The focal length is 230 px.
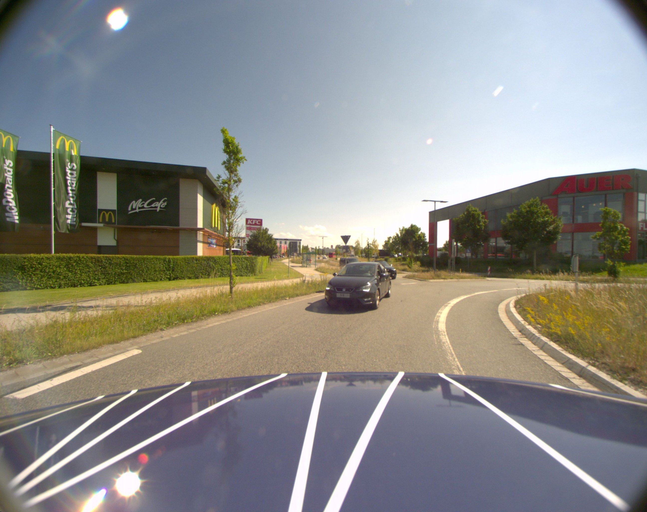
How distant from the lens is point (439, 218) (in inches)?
1940

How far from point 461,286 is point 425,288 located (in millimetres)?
3145

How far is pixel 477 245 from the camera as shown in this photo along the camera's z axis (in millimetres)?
34258

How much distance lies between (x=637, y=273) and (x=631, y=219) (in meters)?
9.74

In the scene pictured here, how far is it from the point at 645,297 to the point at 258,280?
58.8ft

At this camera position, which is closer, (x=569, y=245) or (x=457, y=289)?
(x=457, y=289)

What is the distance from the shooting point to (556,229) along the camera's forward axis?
2417cm

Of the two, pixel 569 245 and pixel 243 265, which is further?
pixel 569 245

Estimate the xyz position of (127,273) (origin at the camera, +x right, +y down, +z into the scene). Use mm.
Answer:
(-10991, 826, 12642)

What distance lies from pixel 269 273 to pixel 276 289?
14423 mm

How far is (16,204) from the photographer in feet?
50.7

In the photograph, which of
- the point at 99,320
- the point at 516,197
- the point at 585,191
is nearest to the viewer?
the point at 99,320

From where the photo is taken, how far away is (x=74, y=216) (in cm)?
1607

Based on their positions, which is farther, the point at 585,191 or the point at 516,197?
the point at 516,197

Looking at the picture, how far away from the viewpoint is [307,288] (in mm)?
11614

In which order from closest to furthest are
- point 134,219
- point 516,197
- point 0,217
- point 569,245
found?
point 0,217, point 134,219, point 569,245, point 516,197

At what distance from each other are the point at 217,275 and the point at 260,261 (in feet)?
14.3

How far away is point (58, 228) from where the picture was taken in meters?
15.3

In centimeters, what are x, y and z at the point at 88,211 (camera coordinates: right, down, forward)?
(-2003, -395, 1924)

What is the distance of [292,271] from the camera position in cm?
2731

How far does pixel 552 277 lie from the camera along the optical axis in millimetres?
20846

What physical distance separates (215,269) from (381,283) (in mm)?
13305

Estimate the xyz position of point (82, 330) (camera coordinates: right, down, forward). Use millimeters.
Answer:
(-5493, 1628, 5145)
